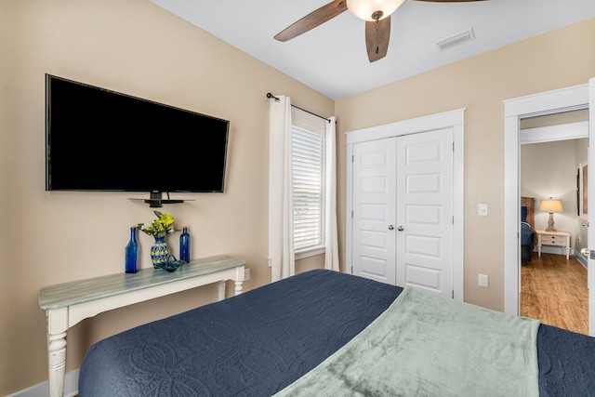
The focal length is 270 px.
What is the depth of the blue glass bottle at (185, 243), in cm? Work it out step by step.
Edges: (185, 227), (185, 263)
True size ≈ 29.0 cm
Size in the image = 263 - 227 = 36 px
Distance = focal length × true size / size in the image = 270 × 29.0 / 36 = 217.5 cm
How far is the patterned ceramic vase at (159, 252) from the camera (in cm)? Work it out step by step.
Edges: (158, 235), (161, 268)
True size ≈ 24.3 cm
Size in the image = √((161 - 158)² + (268 - 235)²) = 33 px
Distance = focal length × true size / size in the image = 270 × 24.3 / 33 = 198.8 cm
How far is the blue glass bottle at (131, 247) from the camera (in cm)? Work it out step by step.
Edges: (132, 227), (131, 273)
True size ≈ 32.9 cm
Size in the image = √((132 - 131)² + (273 - 227)²) = 46 px
Distance = focal length × true size / size in the image = 270 × 32.9 / 46 = 193.1 cm
